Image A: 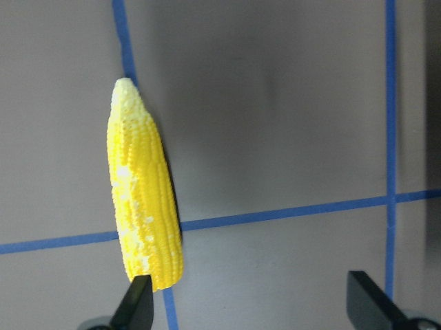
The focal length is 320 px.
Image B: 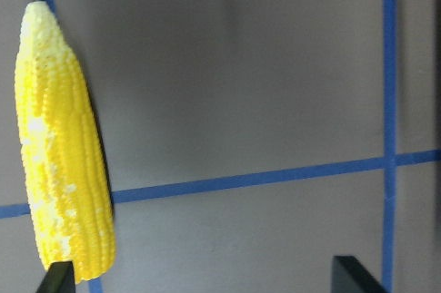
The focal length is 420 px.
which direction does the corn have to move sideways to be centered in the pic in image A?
Right.
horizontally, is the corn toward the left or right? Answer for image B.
Left.
